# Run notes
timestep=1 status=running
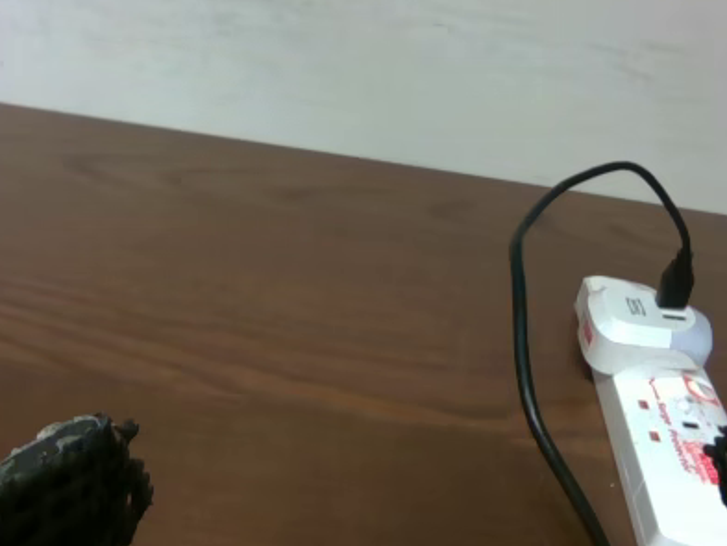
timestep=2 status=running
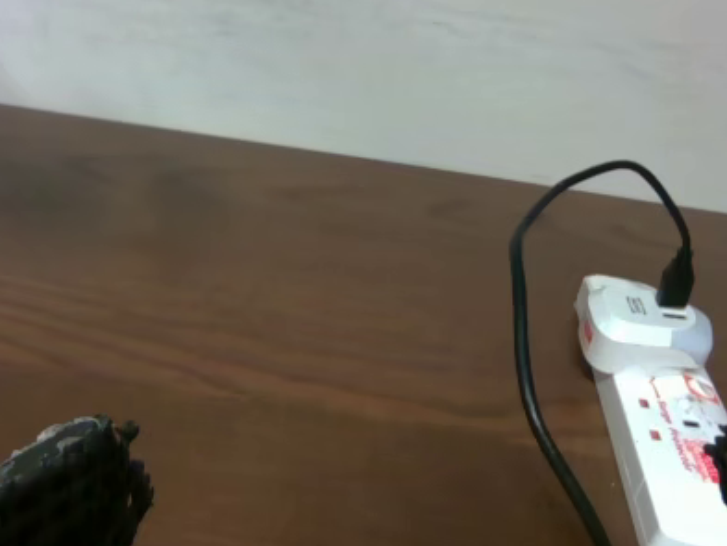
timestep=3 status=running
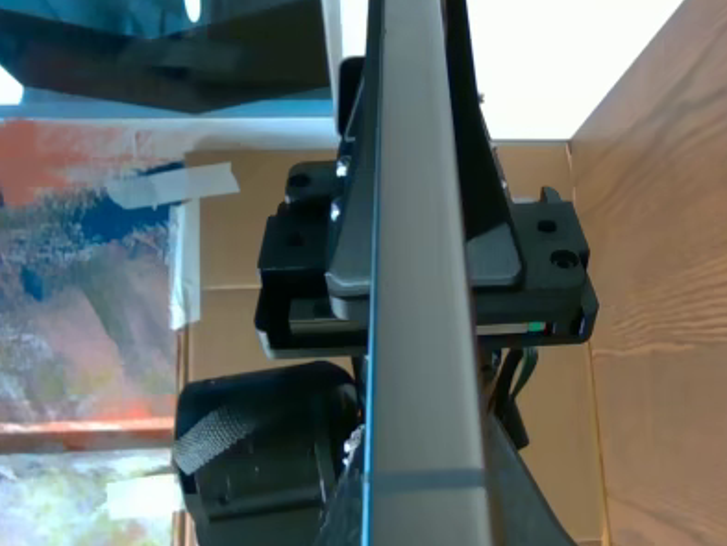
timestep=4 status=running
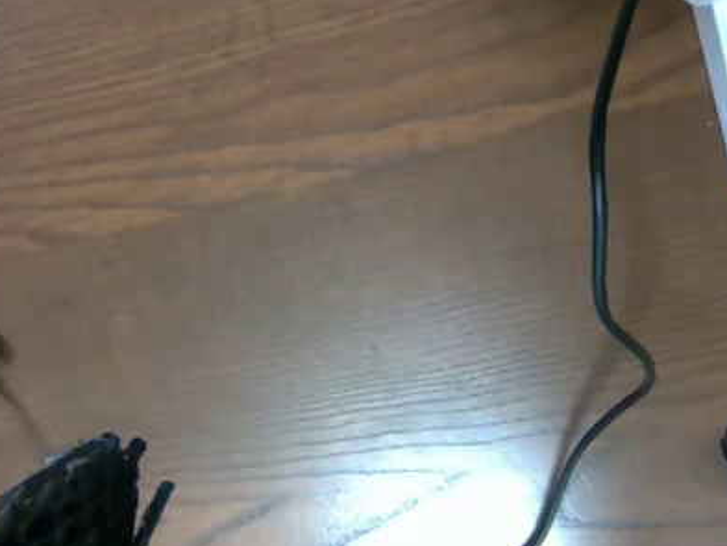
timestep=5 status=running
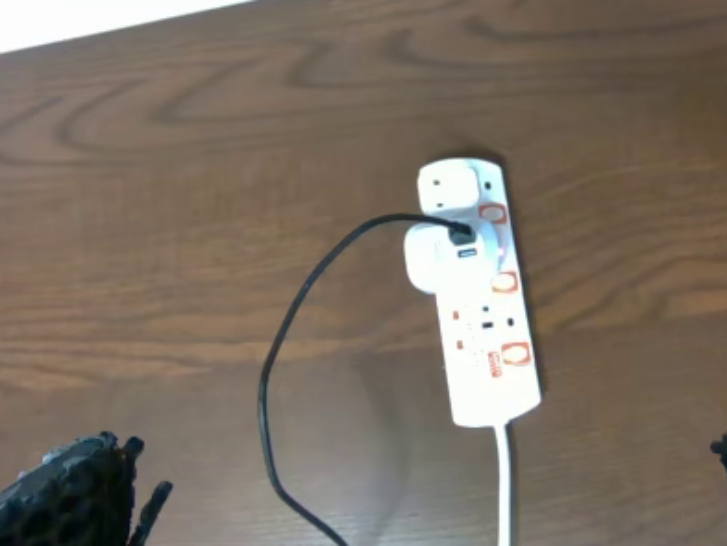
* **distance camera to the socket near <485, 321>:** 446 mm
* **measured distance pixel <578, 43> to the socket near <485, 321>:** 260 mm
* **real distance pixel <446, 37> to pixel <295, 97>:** 149 mm
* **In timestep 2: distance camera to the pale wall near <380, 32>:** 550 mm
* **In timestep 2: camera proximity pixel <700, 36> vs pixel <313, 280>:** pixel <313, 280>
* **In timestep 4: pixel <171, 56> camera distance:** 360 mm
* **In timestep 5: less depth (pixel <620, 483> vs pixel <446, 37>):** pixel <620, 483>
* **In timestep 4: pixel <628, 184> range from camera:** 313 mm
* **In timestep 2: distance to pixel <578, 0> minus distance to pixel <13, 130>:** -94 mm
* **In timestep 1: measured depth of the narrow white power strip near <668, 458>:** 289 mm
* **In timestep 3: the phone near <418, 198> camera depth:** 89 mm
